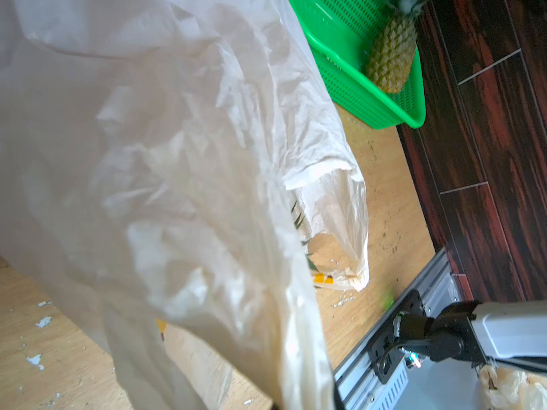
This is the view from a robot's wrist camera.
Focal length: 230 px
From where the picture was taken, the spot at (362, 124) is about 19.5in away.
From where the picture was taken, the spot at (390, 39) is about 17.5in away.
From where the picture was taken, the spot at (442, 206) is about 22.4in away.
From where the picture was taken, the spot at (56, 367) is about 8.1in away.
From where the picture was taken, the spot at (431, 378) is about 18.0in away.
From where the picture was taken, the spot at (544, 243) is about 16.7in away.
